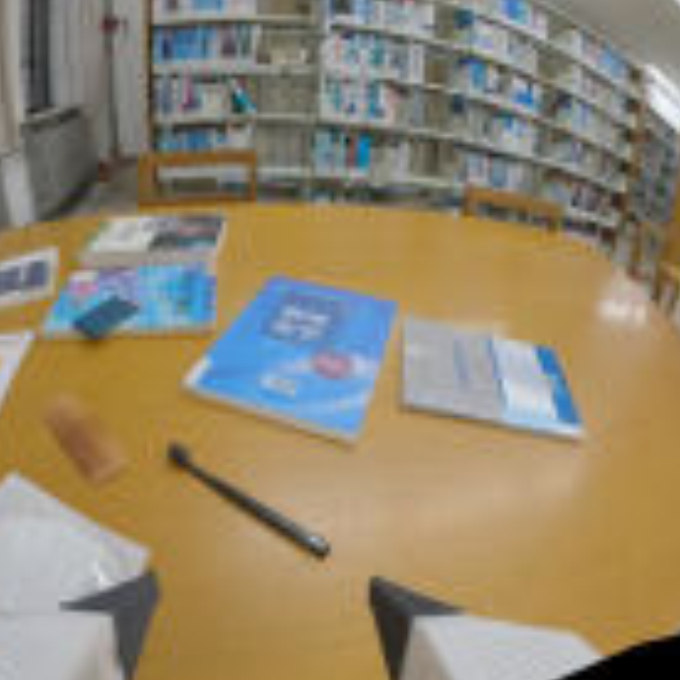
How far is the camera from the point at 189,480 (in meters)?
0.377

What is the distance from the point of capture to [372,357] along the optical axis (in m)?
0.552

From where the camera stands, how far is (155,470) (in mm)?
378

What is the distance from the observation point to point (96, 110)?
324.8 centimetres

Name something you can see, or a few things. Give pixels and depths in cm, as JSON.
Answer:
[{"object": "worktop", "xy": [519, 519], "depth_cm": 39.3}, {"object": "black pen", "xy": [248, 500], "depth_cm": 36.2}, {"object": "small blue card holder", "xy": [105, 317], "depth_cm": 53.5}]

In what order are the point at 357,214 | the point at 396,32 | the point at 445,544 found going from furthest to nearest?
1. the point at 396,32
2. the point at 357,214
3. the point at 445,544

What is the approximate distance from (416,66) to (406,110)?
32.2 centimetres

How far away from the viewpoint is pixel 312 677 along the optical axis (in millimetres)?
248

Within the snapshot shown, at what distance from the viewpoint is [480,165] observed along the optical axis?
2715 millimetres

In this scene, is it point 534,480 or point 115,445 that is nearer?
point 115,445

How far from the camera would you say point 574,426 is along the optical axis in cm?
50.8

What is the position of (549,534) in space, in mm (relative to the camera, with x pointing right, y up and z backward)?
(231, -192, -380)

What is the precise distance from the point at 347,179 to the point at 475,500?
107.84 inches

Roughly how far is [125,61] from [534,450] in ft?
14.919

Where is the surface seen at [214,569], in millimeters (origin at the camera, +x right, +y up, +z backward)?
(-98, -189, -309)

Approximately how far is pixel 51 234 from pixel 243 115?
175.9cm

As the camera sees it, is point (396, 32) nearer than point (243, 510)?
No

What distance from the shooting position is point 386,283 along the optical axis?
2.467 feet
